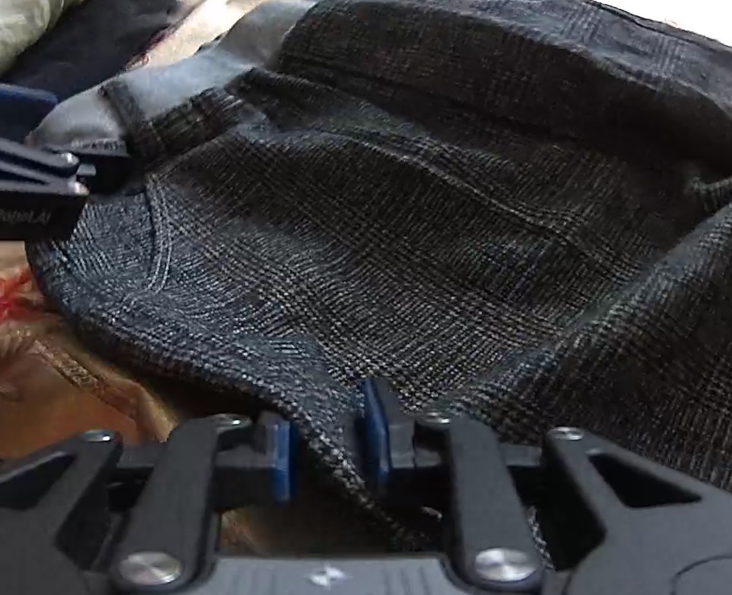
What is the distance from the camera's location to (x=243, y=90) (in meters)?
0.27

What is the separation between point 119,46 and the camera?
1.205 ft

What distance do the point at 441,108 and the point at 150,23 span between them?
0.28 m

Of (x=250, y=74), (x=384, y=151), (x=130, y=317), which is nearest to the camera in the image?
(x=130, y=317)

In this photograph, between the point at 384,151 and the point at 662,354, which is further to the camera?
the point at 384,151

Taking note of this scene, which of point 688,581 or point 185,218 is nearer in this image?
point 688,581

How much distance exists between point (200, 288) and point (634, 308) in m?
0.13

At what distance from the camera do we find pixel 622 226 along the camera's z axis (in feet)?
0.62

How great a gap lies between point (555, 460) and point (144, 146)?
22.5 centimetres

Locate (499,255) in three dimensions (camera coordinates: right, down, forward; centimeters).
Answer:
(4.3, -1.3, 18.8)

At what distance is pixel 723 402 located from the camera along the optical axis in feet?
0.47

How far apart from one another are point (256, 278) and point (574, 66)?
0.463ft

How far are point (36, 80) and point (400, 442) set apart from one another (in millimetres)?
358

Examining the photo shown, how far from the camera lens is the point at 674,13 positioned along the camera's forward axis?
34.9 cm

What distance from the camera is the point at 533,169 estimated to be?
0.667ft

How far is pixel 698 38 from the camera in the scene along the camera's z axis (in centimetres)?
29.3

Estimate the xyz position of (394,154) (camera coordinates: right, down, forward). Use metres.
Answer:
(0.010, -0.049, 0.204)

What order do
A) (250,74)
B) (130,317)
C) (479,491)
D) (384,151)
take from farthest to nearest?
(250,74) > (384,151) > (130,317) > (479,491)

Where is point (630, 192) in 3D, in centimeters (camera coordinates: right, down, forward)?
(9.4, -3.5, 19.7)

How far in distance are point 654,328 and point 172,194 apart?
0.18m

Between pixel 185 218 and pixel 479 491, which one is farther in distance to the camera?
pixel 185 218

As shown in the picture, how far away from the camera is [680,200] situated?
0.19 meters

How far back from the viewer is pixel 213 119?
25.6 cm
